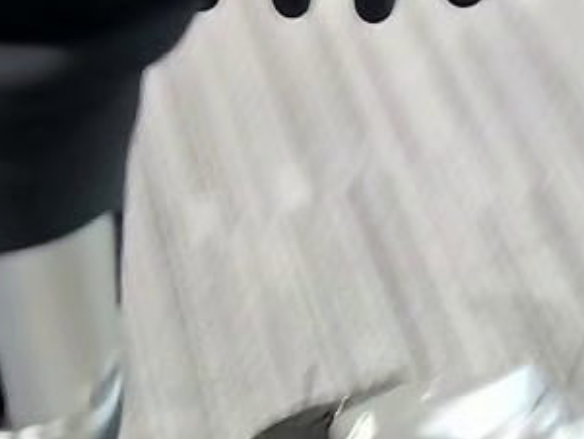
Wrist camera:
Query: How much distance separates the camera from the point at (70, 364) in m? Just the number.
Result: 0.071
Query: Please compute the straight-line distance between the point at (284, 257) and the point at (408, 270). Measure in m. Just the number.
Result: 0.133
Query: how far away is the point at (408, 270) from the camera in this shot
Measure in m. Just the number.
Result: 0.648
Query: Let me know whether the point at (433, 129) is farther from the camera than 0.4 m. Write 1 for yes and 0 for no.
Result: 1
